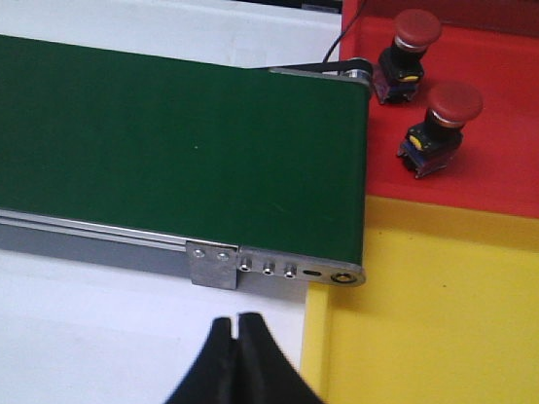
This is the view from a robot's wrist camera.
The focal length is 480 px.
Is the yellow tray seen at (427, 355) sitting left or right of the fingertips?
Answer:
Right
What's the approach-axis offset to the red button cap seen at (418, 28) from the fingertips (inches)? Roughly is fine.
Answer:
13 inches
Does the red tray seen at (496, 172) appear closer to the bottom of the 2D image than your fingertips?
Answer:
No
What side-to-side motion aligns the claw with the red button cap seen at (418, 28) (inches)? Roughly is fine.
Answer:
6 inches right
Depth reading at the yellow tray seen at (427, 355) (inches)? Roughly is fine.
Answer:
13 inches
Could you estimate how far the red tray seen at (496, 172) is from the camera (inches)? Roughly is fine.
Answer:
16 inches
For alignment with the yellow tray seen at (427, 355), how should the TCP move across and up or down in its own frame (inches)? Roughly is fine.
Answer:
5 inches right; 5 inches down
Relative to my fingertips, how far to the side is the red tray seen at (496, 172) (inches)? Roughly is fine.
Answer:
9 inches right
